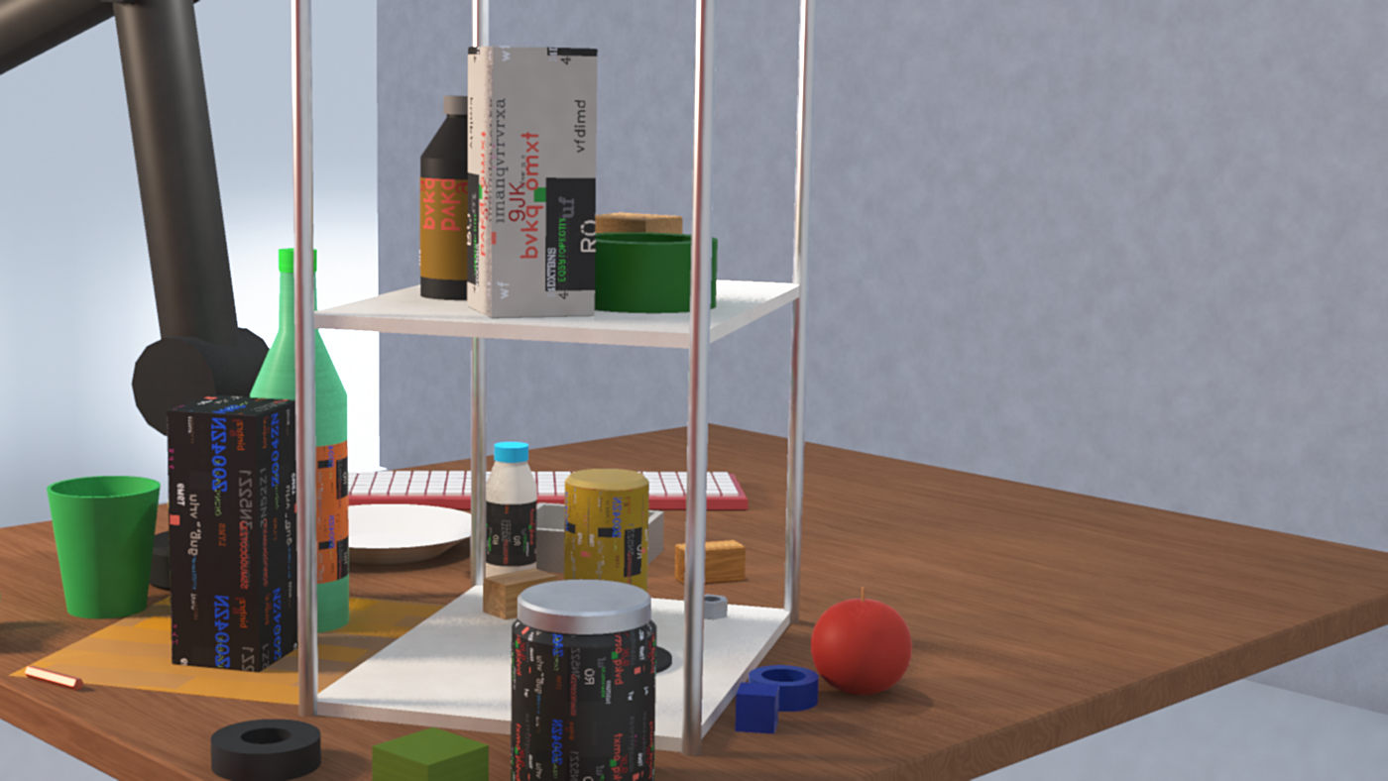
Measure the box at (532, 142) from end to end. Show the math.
Real span ≈ 17.9 cm
Opposite edges: (532, 47), (532, 317)
Span in pixels = 317 − 47 = 270 px
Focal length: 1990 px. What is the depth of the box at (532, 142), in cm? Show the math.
Distance from the camera = focal length × real span / span in pixels = 1990 × 17.9 / 270 = 131.9 cm
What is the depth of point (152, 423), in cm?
168.5
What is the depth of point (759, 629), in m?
1.577
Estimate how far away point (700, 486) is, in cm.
128.0
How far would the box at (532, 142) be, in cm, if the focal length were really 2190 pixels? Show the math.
Distance from the camera = focal length × real span / span in pixels = 2190 × 17.9 / 270 = 145.2 cm
